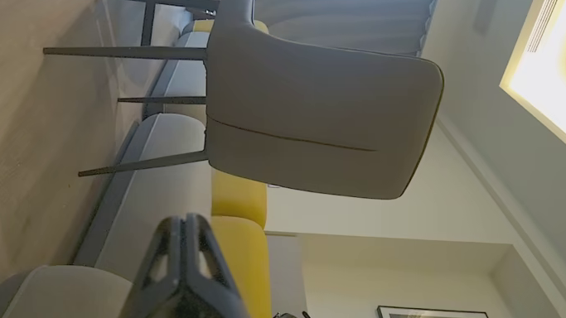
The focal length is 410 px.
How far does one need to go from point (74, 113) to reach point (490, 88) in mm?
3370

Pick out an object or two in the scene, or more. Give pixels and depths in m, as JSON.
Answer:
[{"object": "grey chair", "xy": [321, 113], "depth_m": 1.015}]

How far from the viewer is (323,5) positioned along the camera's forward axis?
368.2 centimetres

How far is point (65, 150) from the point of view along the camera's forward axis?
1041 mm

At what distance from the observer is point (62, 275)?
2.172 ft

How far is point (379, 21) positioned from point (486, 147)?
138.4cm

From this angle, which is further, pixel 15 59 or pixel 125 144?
pixel 125 144

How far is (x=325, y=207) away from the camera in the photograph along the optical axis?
296.3 centimetres

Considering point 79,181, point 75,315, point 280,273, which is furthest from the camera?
point 280,273

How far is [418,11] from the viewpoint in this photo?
152.45 inches

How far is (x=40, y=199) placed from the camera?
899 mm

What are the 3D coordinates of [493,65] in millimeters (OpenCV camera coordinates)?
(1603, -725, 3550)

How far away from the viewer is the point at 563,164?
2.877 m

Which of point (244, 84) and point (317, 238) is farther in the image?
point (317, 238)

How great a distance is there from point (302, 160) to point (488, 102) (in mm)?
2999

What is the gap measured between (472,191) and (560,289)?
2.932 feet

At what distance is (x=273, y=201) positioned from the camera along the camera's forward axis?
9.688ft

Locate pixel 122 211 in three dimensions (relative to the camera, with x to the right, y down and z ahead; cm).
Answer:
(-50.5, 16.5, 120.4)
